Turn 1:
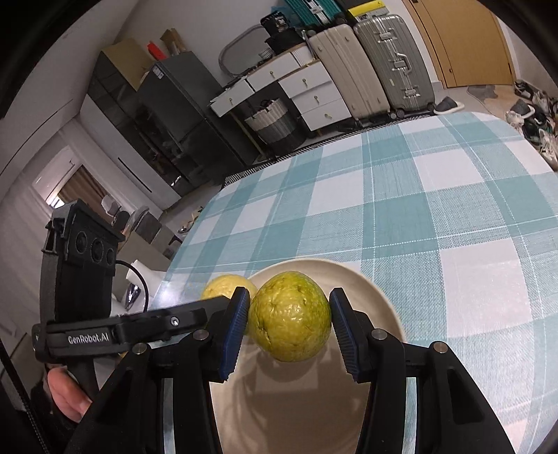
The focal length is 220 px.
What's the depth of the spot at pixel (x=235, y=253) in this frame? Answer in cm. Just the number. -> 31.6
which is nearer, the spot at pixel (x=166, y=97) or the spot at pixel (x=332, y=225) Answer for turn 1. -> spot at pixel (x=332, y=225)
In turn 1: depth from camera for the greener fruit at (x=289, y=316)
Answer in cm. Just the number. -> 9.7
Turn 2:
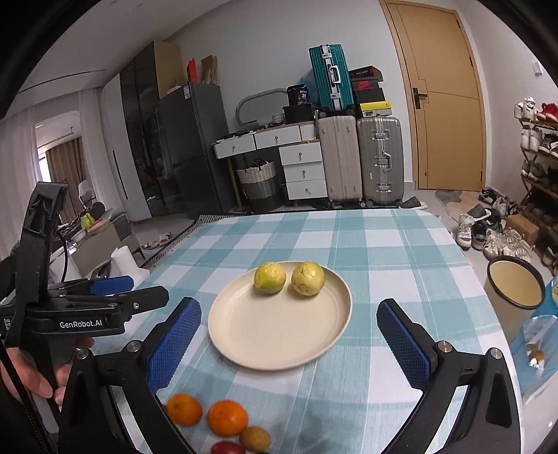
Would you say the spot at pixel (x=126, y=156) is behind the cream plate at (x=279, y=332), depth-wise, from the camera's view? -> yes
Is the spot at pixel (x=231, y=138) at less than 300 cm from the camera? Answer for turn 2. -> yes
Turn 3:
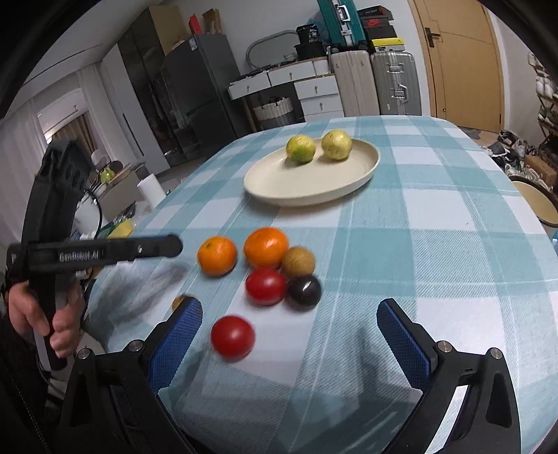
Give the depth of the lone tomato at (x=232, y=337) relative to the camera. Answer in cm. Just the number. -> 12.6
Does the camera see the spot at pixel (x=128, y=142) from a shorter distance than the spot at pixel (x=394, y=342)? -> no
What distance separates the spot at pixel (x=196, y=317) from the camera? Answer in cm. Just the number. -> 10.4
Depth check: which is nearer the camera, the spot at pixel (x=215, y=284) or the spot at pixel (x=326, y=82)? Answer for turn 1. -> spot at pixel (x=215, y=284)
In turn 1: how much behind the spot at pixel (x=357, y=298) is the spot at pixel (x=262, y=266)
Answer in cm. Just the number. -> 10.7
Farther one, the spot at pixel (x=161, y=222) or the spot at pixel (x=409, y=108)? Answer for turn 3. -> spot at pixel (x=409, y=108)
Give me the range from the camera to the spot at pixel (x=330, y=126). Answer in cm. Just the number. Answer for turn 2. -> 144.7
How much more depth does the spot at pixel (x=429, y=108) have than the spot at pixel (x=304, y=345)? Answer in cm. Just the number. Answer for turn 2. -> 120.7
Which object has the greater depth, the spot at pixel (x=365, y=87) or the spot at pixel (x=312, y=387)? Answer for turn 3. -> spot at pixel (x=365, y=87)
